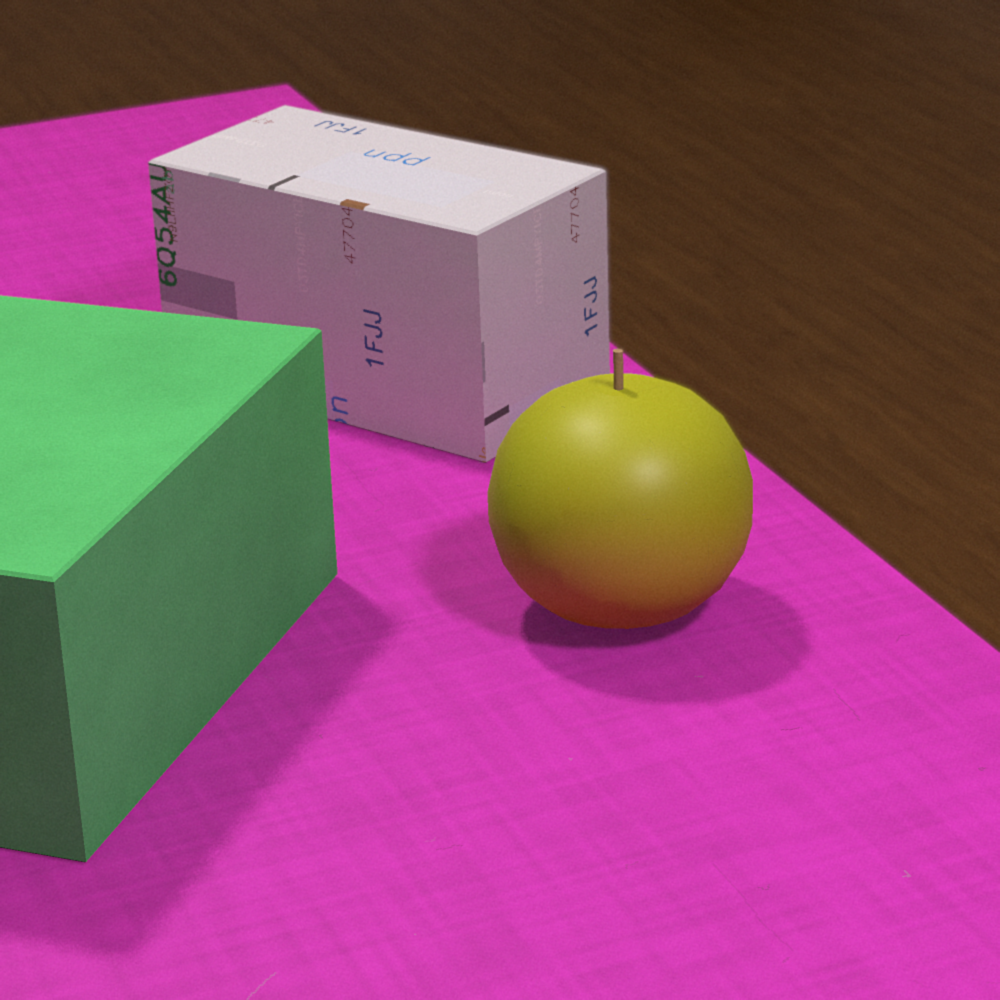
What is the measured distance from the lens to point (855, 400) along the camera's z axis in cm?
255.6

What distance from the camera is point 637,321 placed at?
2.749 meters

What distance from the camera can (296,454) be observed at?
706 millimetres

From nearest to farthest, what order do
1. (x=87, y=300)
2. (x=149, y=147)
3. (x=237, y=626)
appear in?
(x=237, y=626) < (x=87, y=300) < (x=149, y=147)

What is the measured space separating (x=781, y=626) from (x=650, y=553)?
0.169 feet

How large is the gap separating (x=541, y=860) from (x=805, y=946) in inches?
2.57

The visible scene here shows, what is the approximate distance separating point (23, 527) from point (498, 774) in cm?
12.5

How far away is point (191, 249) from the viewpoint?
84.4 cm

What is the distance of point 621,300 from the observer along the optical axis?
2.801 m

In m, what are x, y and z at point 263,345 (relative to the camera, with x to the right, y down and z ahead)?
(-0.060, -0.039, 0.702)

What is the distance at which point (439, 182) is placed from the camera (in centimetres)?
81.3

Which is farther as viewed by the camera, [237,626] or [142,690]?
[237,626]

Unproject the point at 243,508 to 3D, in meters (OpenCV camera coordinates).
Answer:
(-0.063, 0.002, 0.679)

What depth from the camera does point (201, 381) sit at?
2.240 feet

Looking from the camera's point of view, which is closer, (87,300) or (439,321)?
(439,321)

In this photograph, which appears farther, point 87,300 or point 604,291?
point 87,300

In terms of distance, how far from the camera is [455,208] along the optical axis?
2.599ft

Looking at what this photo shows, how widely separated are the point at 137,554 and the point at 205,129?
499 millimetres

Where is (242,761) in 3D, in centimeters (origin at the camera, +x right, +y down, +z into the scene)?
(-6.1, 6.2, 65.8)

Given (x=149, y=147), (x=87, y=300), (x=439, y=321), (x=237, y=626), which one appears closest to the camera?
(x=237, y=626)

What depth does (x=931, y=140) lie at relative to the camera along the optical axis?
3.223 metres

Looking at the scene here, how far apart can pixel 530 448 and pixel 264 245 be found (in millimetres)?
170

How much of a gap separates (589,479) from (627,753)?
6.8cm
